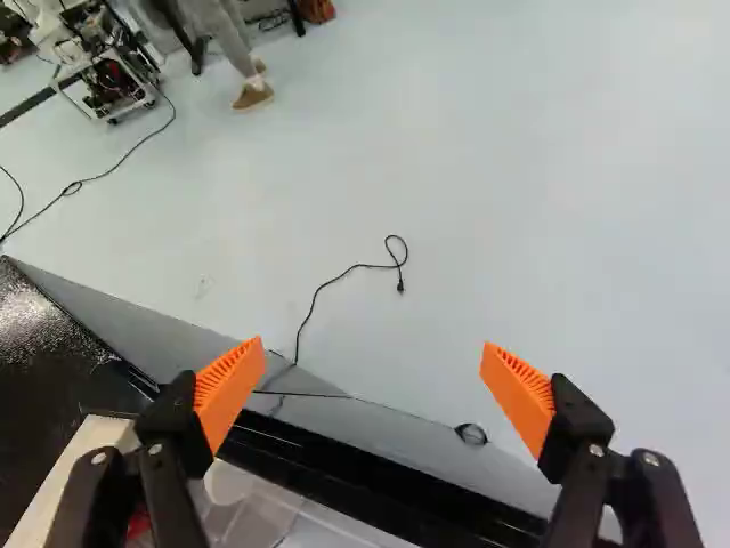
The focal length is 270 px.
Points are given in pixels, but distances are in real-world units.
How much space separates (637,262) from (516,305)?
0.489m

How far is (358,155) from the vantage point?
58.56 inches

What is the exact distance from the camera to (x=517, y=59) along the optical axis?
5.173 ft

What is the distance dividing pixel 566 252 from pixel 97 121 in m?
3.335

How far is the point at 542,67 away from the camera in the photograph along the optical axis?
4.958ft

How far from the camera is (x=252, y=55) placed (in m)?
2.127

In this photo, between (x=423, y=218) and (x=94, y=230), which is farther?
(x=94, y=230)

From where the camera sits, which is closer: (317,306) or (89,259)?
(317,306)

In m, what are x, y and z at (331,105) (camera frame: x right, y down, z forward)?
(-0.273, -1.136, 1.698)

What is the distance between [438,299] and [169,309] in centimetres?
125.2

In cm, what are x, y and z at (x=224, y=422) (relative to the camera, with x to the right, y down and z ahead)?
(-7.3, 6.6, 13.1)

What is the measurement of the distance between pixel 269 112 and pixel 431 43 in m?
1.172

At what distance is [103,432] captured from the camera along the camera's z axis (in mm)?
246

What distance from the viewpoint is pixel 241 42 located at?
1.641 m

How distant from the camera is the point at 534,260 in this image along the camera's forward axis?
3.575 ft

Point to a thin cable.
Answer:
[343, 275]

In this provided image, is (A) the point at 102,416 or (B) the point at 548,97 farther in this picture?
(B) the point at 548,97

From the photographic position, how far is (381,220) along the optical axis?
4.240ft
